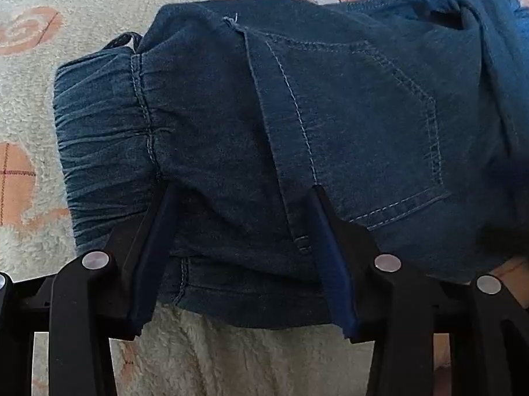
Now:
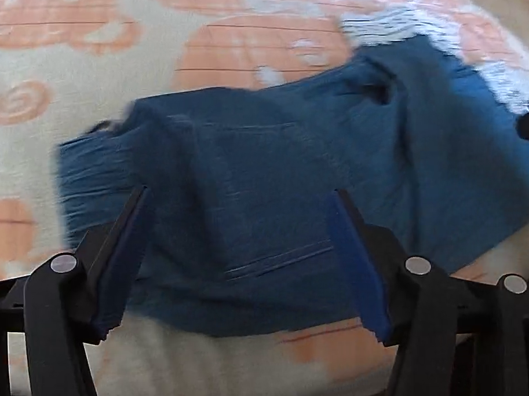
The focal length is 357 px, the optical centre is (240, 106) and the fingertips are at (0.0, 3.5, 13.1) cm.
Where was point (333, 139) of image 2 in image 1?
[413, 64]
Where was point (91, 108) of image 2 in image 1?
[109, 30]
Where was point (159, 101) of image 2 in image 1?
[200, 6]
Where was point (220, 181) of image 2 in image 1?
[281, 111]
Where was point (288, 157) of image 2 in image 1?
[363, 83]
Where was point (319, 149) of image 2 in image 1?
[399, 76]
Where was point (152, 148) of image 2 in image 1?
[190, 66]
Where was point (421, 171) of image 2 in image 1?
[508, 110]
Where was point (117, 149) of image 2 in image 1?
[140, 71]
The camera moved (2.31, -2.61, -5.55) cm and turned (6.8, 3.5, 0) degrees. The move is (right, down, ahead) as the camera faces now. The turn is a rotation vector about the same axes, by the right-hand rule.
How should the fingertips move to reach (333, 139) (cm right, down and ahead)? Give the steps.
In image 1: (413, 64)
Lens distortion: too large to triangulate
Depth by eye ≈ 26.9 cm
Right of the camera ≈ 7.2 cm
Down from the camera ≈ 2.6 cm
From the fingertips = (right, down, depth) - fingertips = (7.2, 2.6, 26.9) - (0.0, 3.5, 13.1) = (7.2, -0.9, 13.8) cm
Between the fingers? no
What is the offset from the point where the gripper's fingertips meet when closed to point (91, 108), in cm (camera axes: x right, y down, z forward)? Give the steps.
In image 1: (109, 30)
Lens distortion: too large to triangulate
Depth by eye ≈ 27.4 cm
Right of the camera ≈ -12.3 cm
Down from the camera ≈ 0.2 cm
From the fingertips = (right, down, depth) - fingertips = (-12.3, 0.2, 27.4) - (0.0, 3.5, 13.1) = (-12.3, -3.3, 14.3) cm
Between the fingers? no
